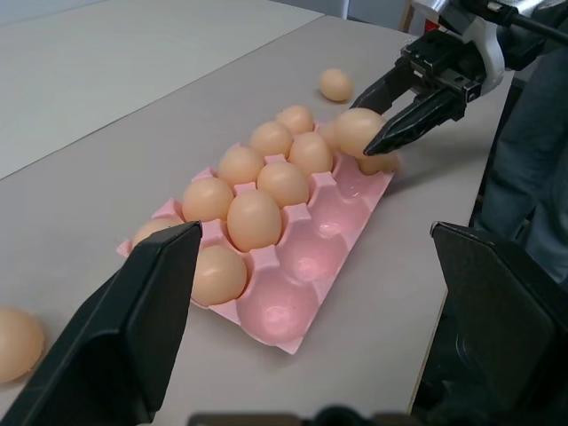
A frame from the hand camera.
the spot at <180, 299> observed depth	8.3 centimetres
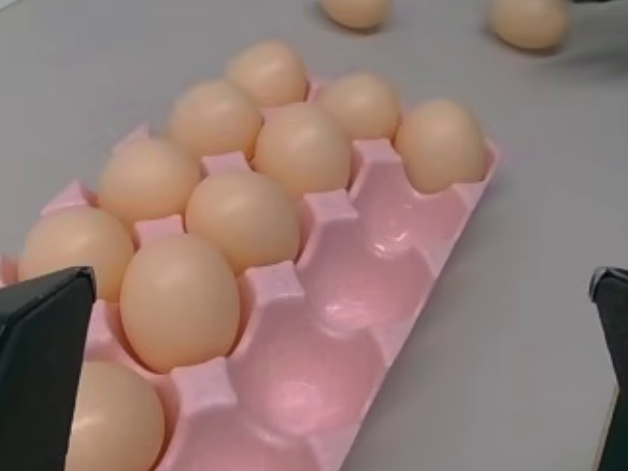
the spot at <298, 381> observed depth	25.2 centimetres
